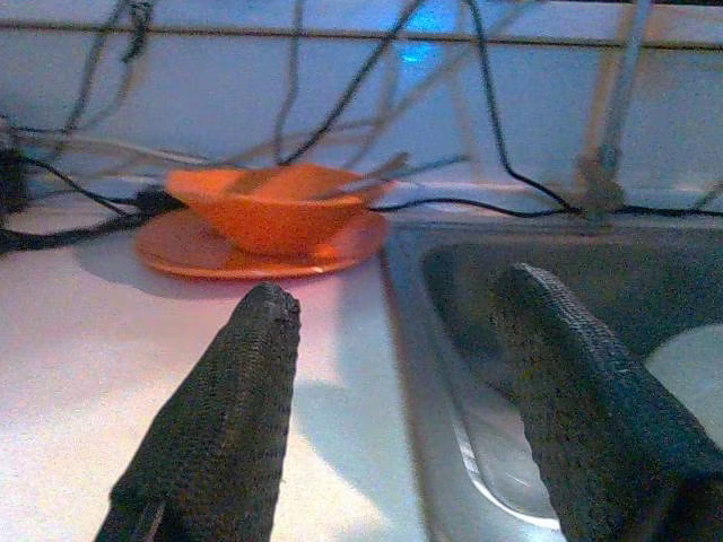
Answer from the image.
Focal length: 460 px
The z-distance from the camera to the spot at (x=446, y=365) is twenty-five centimetres.
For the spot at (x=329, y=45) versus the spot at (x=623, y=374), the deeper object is the spot at (x=329, y=45).
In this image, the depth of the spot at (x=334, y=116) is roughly fifty-two centimetres.
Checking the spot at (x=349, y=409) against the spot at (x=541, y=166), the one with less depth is the spot at (x=349, y=409).
